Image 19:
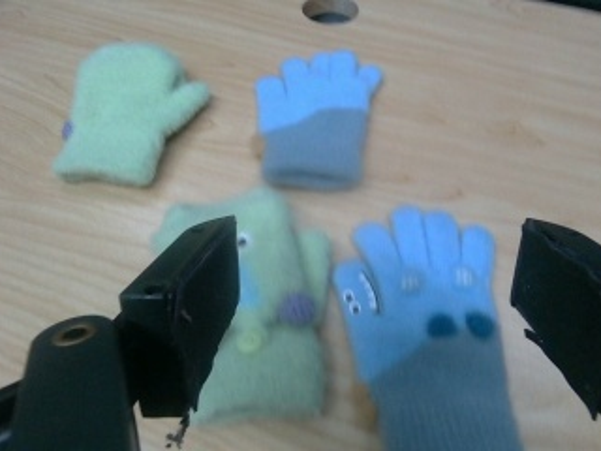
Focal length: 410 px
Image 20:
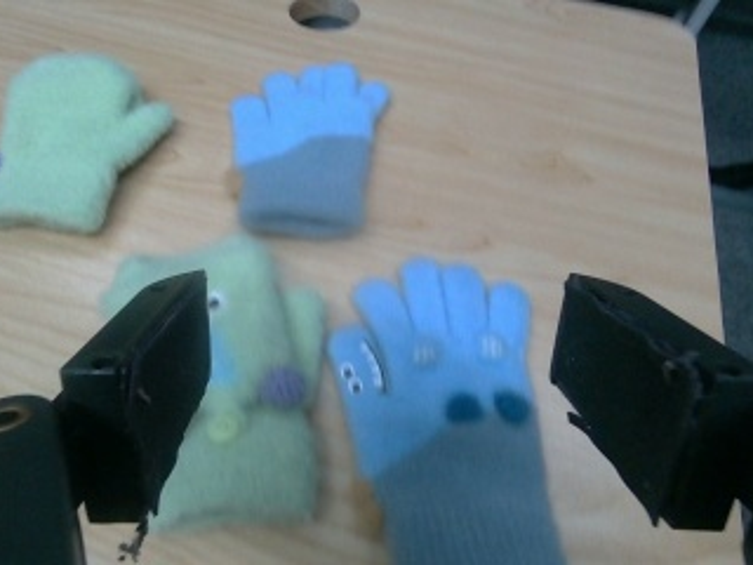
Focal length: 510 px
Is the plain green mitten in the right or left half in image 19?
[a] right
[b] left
b
